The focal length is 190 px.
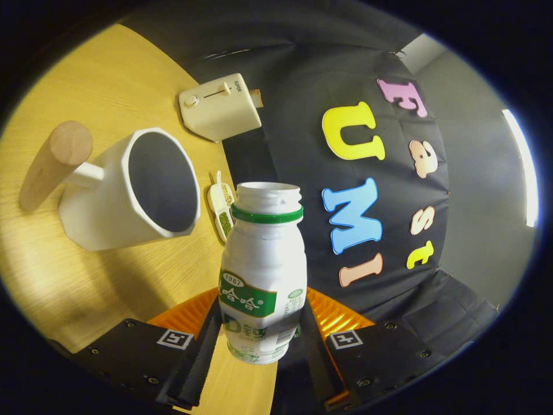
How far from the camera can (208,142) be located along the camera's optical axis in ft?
1.913

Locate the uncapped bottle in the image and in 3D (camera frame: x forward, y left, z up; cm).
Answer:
[262, 271], at (9.0, 0.6, -3.7)

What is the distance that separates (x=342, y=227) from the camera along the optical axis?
2.823ft

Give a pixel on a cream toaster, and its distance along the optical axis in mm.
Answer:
(219, 106), 369 mm

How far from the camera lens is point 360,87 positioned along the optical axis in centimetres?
74.1

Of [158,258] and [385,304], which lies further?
[385,304]

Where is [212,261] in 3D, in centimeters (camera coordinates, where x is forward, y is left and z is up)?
(36.1, 13.1, -12.8)

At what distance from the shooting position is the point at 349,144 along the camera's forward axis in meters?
0.800

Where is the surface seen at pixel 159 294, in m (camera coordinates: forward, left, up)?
(0.181, 0.146, -0.126)

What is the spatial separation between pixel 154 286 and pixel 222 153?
64.2 cm

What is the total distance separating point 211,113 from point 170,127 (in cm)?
10.4

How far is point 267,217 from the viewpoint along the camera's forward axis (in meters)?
0.091

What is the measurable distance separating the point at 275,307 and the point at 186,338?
5.3 centimetres

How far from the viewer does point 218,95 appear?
0.360 m

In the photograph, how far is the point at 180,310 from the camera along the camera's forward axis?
0.300 feet

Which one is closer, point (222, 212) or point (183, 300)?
point (183, 300)

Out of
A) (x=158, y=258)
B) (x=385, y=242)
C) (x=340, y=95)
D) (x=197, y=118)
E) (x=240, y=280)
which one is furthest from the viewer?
(x=385, y=242)

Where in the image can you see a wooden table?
[64, 277]

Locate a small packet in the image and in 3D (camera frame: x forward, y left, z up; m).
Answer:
(221, 208), at (0.494, 0.148, -0.004)

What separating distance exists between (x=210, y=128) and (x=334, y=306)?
1.689 ft

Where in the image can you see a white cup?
(133, 196)

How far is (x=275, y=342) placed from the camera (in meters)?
0.102
